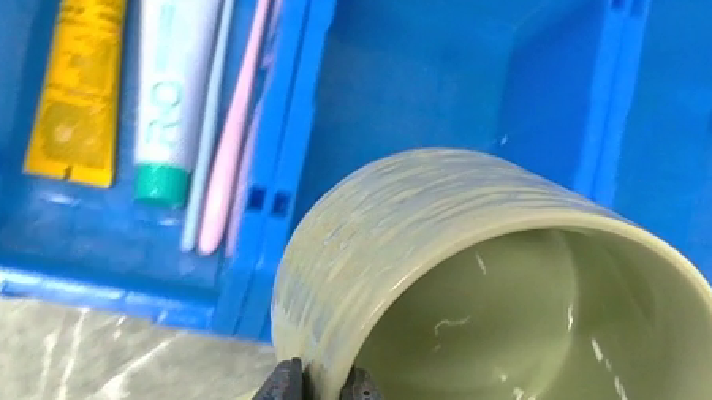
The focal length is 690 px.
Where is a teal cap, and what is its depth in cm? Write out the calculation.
Position in the image: (160, 177)
Opposite edges: (136, 185), (187, 185)
Size in the image = 187 - 136 = 51 px
True size ~ 2.6 cm
Depth = focal length * true size / size in the image = 690 * 2.6 / 51 = 35.2 cm
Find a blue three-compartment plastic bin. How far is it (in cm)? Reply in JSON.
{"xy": [548, 41], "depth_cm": 38.8}
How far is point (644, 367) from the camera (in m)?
0.176
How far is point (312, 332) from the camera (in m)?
0.154
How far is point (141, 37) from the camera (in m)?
0.372
